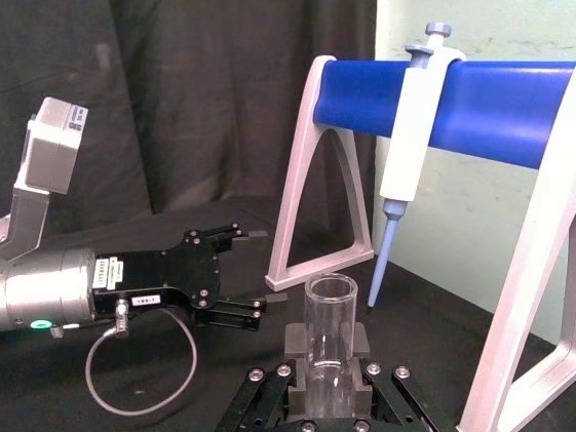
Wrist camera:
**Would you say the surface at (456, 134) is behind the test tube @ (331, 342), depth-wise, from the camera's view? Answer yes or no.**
yes

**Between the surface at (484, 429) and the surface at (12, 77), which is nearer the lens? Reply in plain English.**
In the comparison between the surface at (12, 77) and the surface at (484, 429), the closer to the camera is the surface at (484, 429).

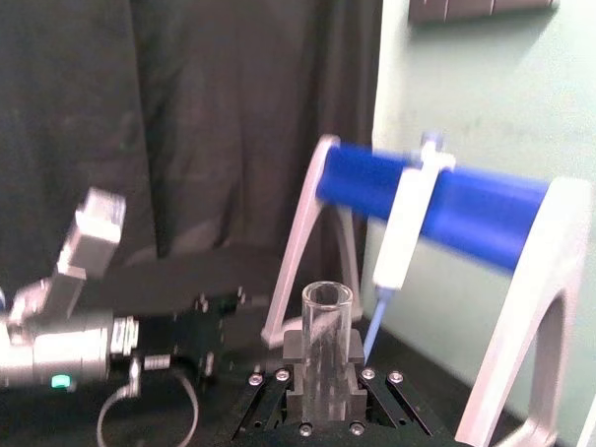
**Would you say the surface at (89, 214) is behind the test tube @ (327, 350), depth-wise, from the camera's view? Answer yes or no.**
yes

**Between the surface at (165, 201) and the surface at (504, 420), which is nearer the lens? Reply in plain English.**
In the comparison between the surface at (504, 420) and the surface at (165, 201), the closer to the camera is the surface at (504, 420).

